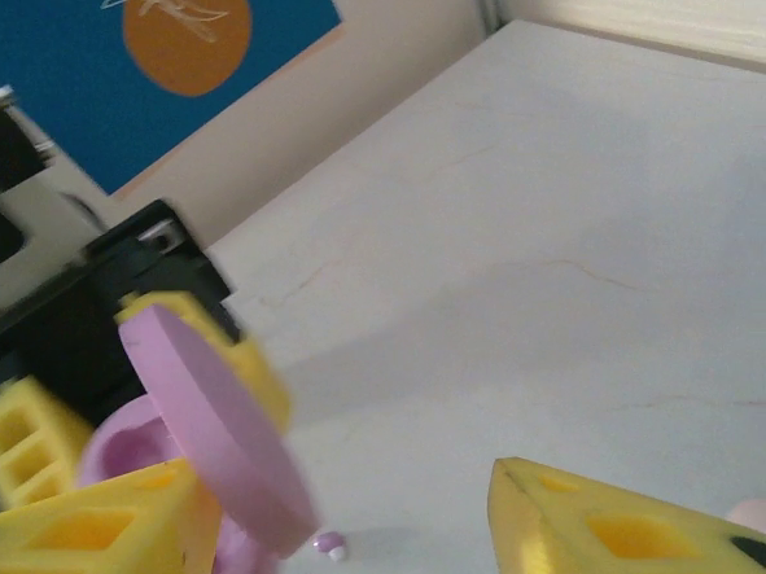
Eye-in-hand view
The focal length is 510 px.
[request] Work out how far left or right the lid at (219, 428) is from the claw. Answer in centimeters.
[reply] left 2.2cm
